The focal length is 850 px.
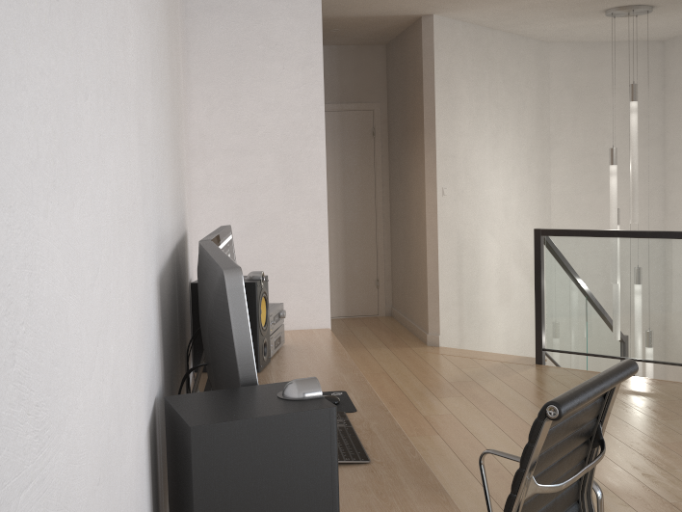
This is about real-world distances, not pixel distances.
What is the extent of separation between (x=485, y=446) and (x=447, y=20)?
3.84 meters

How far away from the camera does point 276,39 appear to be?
3746 mm

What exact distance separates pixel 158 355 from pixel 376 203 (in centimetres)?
701

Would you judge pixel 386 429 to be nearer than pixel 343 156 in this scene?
Yes

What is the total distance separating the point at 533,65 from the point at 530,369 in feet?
11.4

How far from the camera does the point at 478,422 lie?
16.3 feet

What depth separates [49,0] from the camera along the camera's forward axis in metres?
0.65

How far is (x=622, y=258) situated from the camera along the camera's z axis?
5938 millimetres

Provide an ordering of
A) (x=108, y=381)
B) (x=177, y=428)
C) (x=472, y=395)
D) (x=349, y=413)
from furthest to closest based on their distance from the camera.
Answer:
(x=472, y=395) → (x=349, y=413) → (x=177, y=428) → (x=108, y=381)

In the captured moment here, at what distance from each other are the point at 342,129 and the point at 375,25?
1.38 metres

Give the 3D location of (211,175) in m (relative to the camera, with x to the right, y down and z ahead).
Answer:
(-0.57, -0.35, 3.76)

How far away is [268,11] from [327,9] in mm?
2856

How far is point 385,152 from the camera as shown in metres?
8.49

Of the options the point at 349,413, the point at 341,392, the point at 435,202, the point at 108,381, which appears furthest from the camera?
the point at 435,202

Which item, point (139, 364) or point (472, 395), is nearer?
point (139, 364)

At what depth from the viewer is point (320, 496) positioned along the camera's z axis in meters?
1.39

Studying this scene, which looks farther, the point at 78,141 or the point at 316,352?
the point at 316,352

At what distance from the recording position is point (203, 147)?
3745 mm

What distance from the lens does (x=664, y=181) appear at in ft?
29.3

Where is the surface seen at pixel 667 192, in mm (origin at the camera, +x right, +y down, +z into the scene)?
(3360, -658, 8886)

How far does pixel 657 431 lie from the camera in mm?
4721

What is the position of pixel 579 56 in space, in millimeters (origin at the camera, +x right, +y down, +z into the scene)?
(2418, -2025, 8679)

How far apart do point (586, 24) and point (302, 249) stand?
15.9 feet
